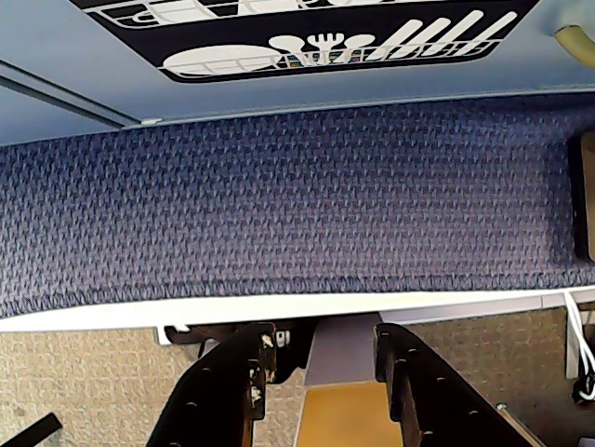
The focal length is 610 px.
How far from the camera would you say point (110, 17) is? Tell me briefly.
It's 22.4 centimetres away.

